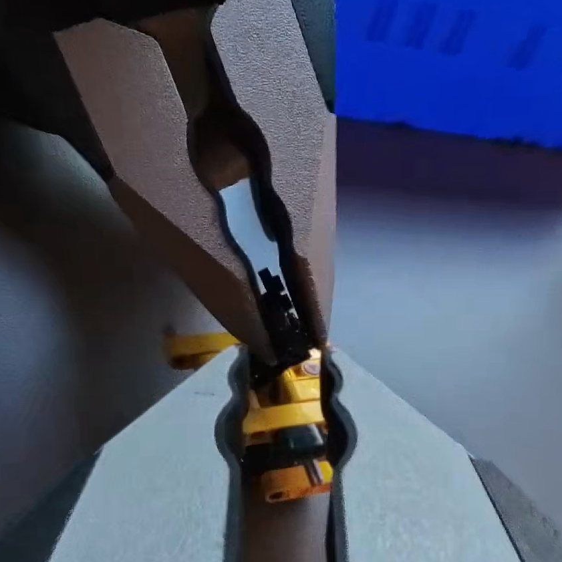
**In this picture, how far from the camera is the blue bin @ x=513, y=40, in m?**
Roughly 0.345 m.

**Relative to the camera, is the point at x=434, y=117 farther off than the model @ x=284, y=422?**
yes

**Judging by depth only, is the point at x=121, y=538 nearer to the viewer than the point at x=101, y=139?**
yes

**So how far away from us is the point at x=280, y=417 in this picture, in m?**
The point at x=280, y=417 sits about 0.148 m away.

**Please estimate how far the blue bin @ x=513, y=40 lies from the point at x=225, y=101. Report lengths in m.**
0.250 m

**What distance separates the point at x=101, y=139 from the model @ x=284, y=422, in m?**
Approximately 0.088 m.

